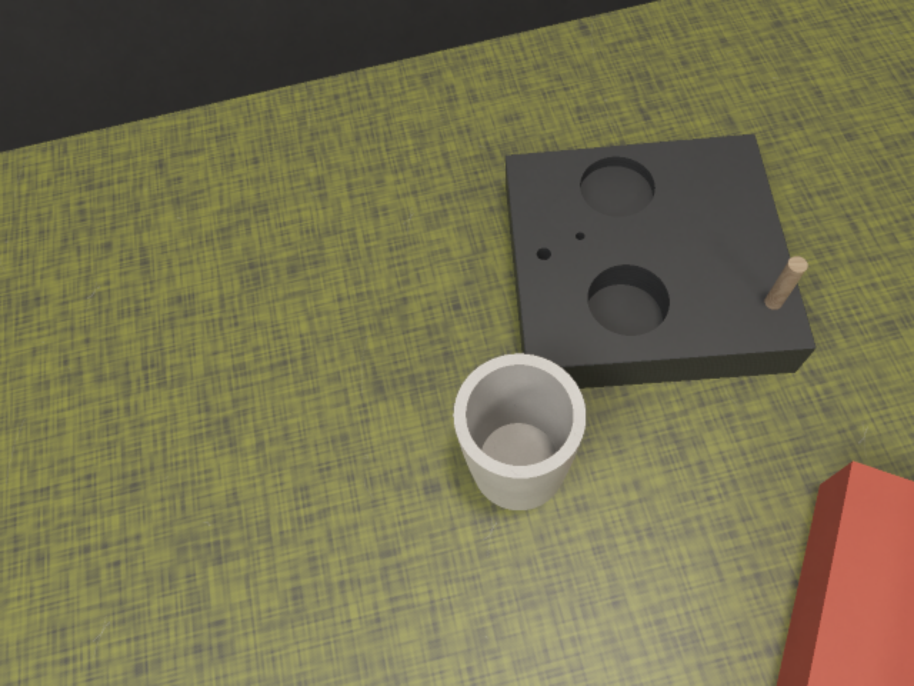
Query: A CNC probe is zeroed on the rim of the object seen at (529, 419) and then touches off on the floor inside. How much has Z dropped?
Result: 6 centimetres.
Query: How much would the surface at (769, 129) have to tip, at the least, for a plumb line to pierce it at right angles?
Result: 0°.
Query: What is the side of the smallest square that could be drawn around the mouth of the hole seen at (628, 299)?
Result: 4 centimetres.
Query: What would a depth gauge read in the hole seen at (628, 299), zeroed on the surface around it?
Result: 2 centimetres.
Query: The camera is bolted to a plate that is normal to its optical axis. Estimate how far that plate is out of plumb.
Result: 64°.
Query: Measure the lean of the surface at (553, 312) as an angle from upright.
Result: 90°.
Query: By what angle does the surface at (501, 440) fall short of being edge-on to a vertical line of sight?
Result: 90°.
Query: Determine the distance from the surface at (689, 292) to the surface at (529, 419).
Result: 10 centimetres.
